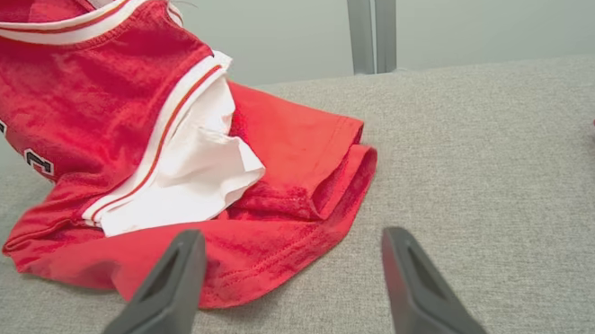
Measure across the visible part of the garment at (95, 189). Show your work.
Physical size ~ 19.6 cm
Edges: (37, 274), (199, 40)
Apparent size = sqrt((199 - 37)**2 + (274 - 40)**2) = 285 px
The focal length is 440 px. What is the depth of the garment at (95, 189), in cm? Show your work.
Distance = focal length * physical size / apparent size = 440 * 19.6 / 285 = 30.3 cm
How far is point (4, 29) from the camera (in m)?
0.296
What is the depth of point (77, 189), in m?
0.331
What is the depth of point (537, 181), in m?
0.285
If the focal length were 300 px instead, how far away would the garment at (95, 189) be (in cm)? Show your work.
Distance = focal length * physical size / apparent size = 300 * 19.6 / 285 = 20.6 cm
